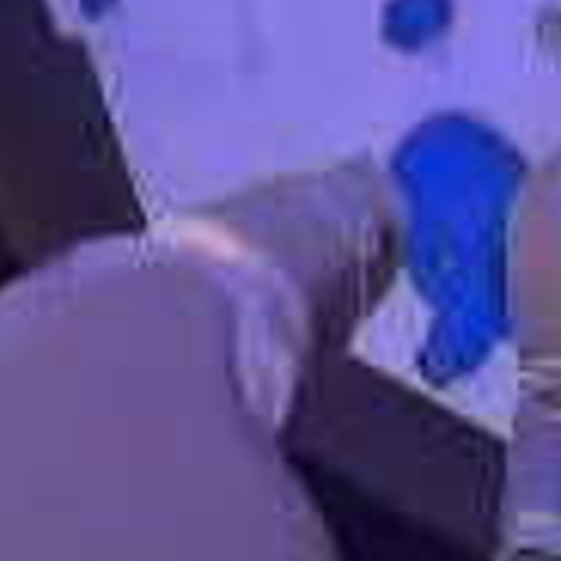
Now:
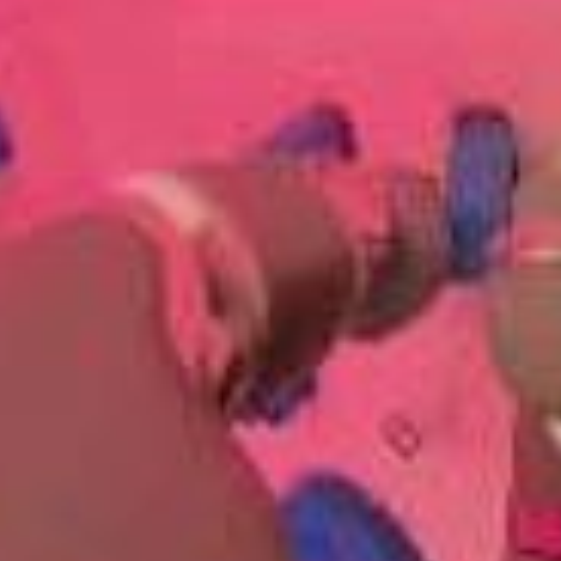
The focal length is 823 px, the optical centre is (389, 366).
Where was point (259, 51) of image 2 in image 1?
out of view
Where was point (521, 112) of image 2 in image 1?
out of view
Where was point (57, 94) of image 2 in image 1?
out of view
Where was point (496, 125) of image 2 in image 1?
out of view
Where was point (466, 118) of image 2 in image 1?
out of view
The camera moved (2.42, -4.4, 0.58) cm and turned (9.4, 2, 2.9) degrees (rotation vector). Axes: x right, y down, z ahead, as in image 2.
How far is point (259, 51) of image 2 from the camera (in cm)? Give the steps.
In image 1: out of view, so can't triangulate
Depth by eye ≈ 16.7 cm
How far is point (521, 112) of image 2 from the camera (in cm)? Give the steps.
In image 1: out of view, so can't triangulate
Depth by eye ≈ 13.1 cm
